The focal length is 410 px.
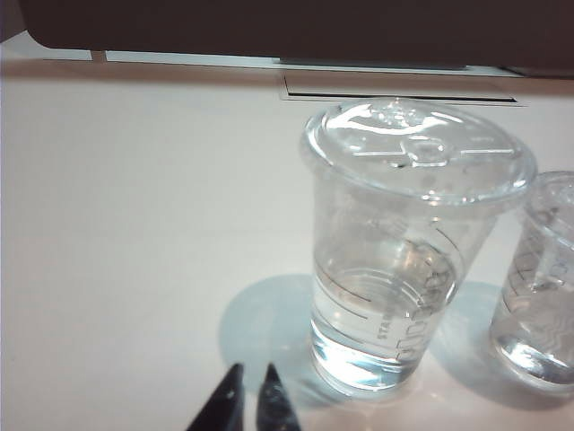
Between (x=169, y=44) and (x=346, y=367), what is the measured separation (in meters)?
0.65

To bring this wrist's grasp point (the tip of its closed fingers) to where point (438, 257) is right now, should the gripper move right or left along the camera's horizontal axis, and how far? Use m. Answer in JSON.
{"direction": "right", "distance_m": 0.066}

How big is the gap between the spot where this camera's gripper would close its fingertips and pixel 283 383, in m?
0.15

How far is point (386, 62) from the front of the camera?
744 mm

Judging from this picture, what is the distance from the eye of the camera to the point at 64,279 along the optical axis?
29.4 centimetres

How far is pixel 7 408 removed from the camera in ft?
0.71

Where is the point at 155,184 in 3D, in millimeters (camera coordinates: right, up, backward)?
(-137, 32, -403)

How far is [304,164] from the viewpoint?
455 mm

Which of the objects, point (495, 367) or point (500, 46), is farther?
point (500, 46)

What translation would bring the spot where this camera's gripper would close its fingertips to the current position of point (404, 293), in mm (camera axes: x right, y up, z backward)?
(57, 5, -81)

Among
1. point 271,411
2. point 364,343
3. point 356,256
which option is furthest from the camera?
point 364,343

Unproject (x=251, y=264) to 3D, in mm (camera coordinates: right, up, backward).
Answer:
(-34, -38, -319)

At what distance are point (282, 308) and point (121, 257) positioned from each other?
13.3 centimetres

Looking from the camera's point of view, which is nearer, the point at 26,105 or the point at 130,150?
the point at 130,150

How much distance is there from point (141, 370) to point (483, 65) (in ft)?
2.56

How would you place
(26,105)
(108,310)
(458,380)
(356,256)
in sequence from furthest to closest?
1. (26,105)
2. (108,310)
3. (458,380)
4. (356,256)

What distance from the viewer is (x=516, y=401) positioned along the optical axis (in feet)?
0.78

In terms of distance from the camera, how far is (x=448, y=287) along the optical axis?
0.18 metres

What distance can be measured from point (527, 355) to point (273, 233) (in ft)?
0.66

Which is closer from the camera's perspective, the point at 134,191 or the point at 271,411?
the point at 271,411

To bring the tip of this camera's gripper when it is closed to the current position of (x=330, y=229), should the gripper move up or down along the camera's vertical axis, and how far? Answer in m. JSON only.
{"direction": "up", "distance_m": 0.032}

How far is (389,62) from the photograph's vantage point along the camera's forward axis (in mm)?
745

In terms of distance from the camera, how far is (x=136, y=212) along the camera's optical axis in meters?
0.36

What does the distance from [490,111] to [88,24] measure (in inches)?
25.65

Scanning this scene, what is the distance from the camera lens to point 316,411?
0.740 ft

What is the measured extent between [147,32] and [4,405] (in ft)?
2.04

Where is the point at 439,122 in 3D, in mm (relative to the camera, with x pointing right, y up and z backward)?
(66, 43, -187)
